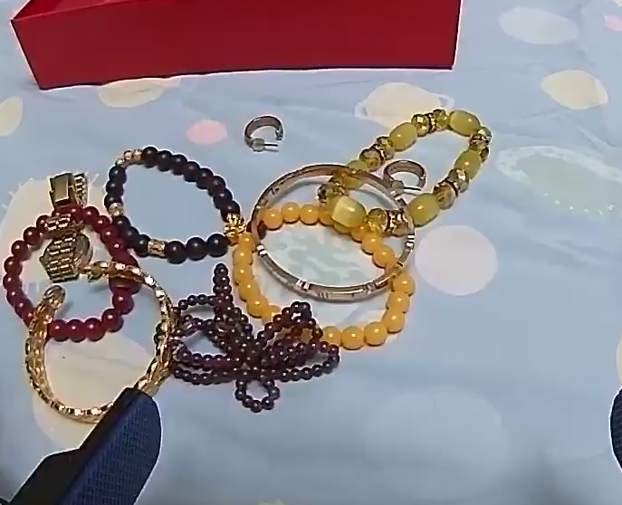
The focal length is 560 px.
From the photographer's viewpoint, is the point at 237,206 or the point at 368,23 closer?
the point at 237,206

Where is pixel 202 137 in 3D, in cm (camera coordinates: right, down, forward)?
(-5.1, -5.2, 25.2)

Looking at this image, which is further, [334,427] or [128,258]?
[128,258]

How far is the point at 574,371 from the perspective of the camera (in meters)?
0.17

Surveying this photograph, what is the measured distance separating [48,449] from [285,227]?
0.393 ft

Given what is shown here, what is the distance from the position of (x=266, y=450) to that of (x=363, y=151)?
127 millimetres

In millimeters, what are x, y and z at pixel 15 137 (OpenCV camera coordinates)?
(-163, -61, 272)

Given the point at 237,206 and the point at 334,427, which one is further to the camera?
the point at 237,206

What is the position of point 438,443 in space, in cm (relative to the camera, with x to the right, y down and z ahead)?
(3.7, 5.7, 15.7)

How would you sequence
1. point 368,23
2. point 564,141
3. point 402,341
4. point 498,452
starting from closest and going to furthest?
point 498,452 < point 402,341 < point 564,141 < point 368,23

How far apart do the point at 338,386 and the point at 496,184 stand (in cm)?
10.6

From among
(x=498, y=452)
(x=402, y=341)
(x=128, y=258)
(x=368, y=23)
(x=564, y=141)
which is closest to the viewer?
(x=498, y=452)

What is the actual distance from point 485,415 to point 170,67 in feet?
0.75

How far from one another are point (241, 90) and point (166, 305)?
5.22 inches

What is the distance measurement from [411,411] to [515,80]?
17.9cm

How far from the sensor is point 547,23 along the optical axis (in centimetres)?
29.3

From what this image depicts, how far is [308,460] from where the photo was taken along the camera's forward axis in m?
0.16

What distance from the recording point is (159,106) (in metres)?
0.27

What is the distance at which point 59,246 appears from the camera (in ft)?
0.71

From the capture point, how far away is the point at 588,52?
27.2cm

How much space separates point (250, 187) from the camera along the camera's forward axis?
0.23 m

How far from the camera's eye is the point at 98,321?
193mm

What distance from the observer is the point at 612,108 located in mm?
242
